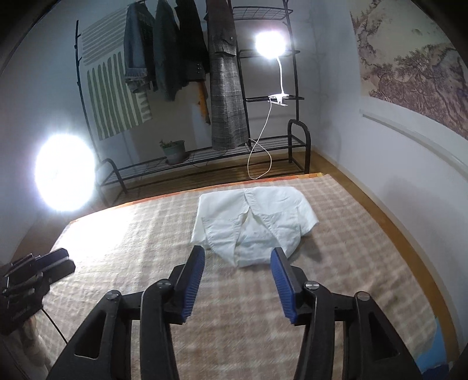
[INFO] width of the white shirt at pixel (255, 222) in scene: 10.7 inches.
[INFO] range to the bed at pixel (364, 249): 11.8 inches.
